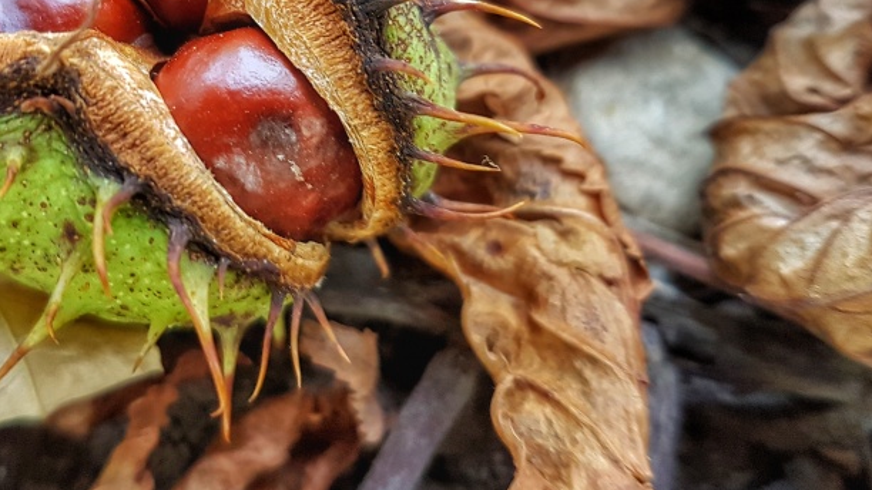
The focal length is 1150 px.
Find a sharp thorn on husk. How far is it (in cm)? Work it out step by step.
Position in the image: (195, 316)
Edge pixels: (170, 225), (227, 439)
Apparent size = √((227 - 170)² + (439 - 225)²) = 221 px
Real size ≈ 2.0 cm
Depth = focal length · real size / apparent size = 1150 · 2.0 / 221 = 10.4 cm
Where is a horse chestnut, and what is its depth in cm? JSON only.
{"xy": [17, 2], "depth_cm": 11.2}
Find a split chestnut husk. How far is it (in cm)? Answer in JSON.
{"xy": [118, 83], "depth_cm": 10.7}
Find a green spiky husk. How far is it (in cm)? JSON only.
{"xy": [46, 224], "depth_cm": 10.9}
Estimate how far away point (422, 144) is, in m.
0.117
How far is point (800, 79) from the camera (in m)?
0.145
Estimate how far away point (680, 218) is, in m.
0.153
